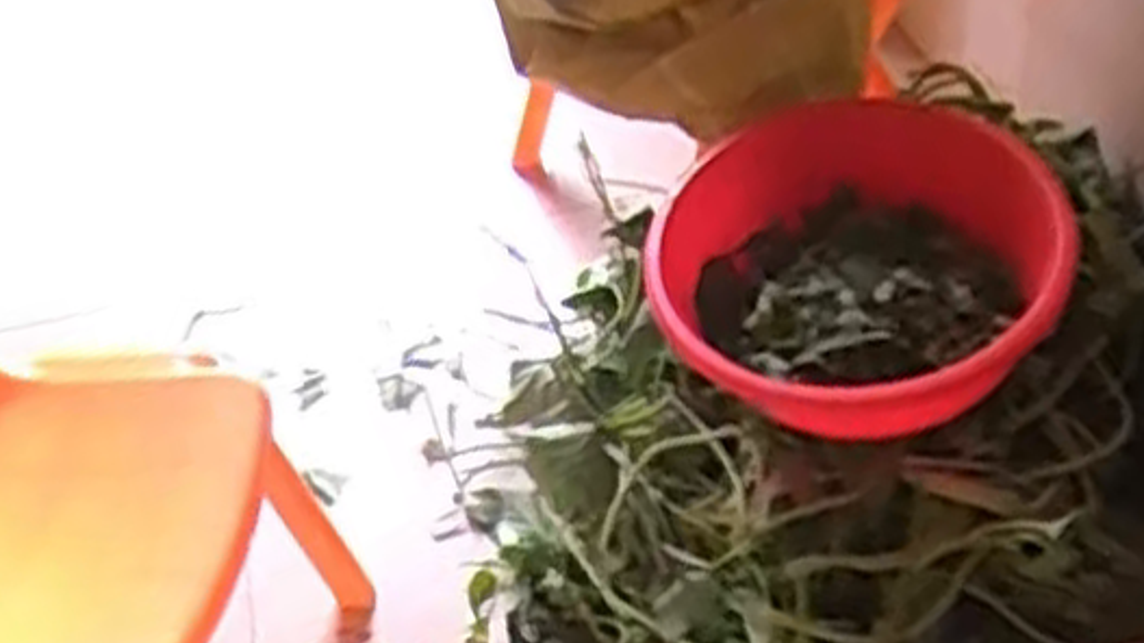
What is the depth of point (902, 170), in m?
1.10
